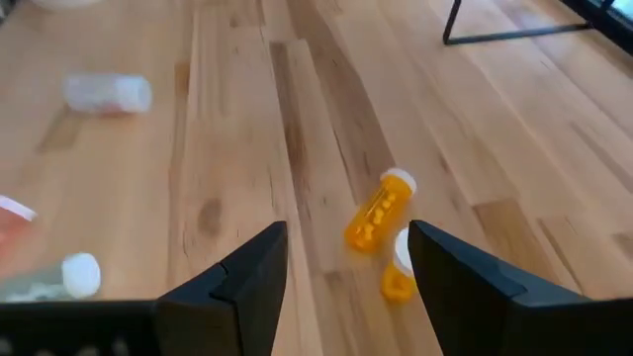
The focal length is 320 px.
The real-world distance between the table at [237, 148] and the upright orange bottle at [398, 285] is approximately 7 in.
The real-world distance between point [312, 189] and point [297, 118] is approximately 3 in.
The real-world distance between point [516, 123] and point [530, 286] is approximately 11 in.
